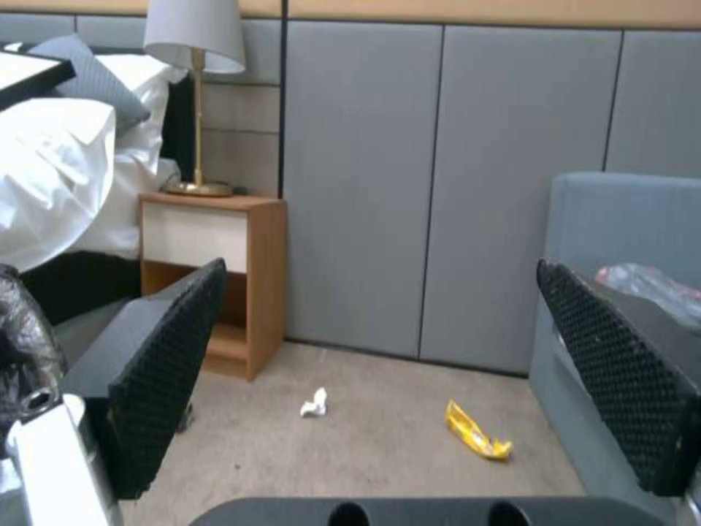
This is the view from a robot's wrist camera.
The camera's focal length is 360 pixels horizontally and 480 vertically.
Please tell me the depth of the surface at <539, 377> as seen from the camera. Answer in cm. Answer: Somewhere near 112.8 cm.
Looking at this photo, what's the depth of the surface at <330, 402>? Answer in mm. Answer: 1096 mm.
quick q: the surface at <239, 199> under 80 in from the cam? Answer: yes
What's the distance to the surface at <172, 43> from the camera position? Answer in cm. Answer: I'd say 106.7 cm.
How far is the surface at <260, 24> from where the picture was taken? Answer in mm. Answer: That's 1279 mm.
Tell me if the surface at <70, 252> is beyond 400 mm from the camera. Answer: yes
